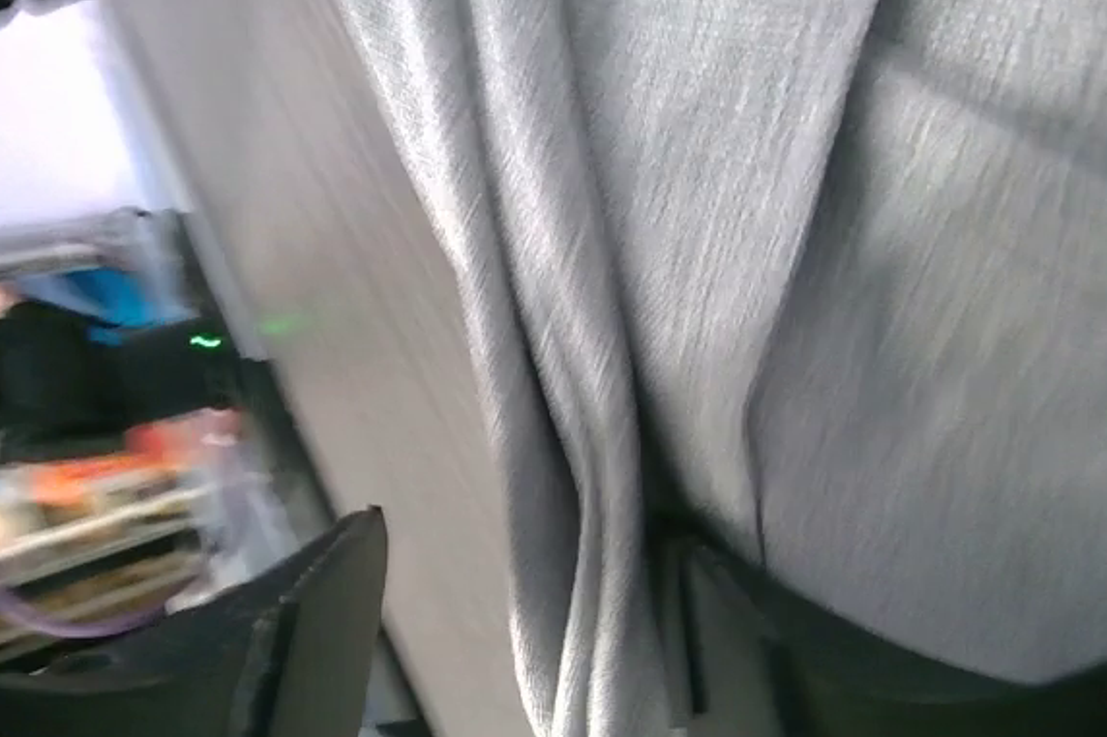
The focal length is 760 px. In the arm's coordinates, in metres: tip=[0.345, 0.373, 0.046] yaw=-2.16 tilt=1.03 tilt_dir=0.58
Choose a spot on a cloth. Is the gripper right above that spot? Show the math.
Cloth: pixel (796, 242)
Where the gripper would land: (527, 529)
Offset right in the image ≈ 0.032 m
Offset up in the image ≈ 0.061 m
Image right, in the arm's axes = (cos(yaw), sin(yaw)) = (cos(-2.16), sin(-2.16)) = (-0.556, -0.831)
Image up, in the arm's axes = (-sin(yaw), cos(yaw)) = (0.831, -0.556)
Move = offset right × image right + offset up × image up = 0.032 × (-0.556, -0.831) + 0.061 × (0.831, -0.556) = (0.033, -0.061) m
Target = tip + move = (0.345, 0.373) + (0.033, -0.061) = (0.378, 0.312) m
Distance to move = √(0.033² + (-0.061)²) = 0.069 m
Lined up (within 0.02 m)? 0.069 ≥ 0.02, so no
